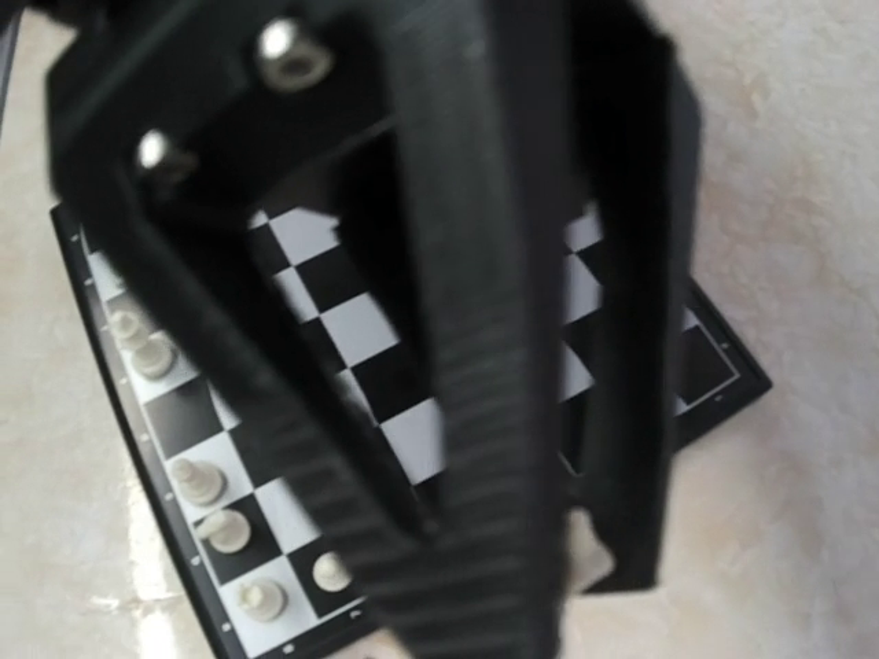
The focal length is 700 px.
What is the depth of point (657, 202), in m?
0.096
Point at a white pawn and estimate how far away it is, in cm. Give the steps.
Pixel: (224, 529)
Endpoints: (214, 547), (239, 512)
Size in the image = √((239 − 214)² + (547 − 512)²) = 43 px
Physical size ≈ 1.8 cm
Distance = focal length × physical size ÷ size in the image = 700 × 1.8 ÷ 43 = 29.3 cm
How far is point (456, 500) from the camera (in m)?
0.062
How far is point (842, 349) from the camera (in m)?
0.345
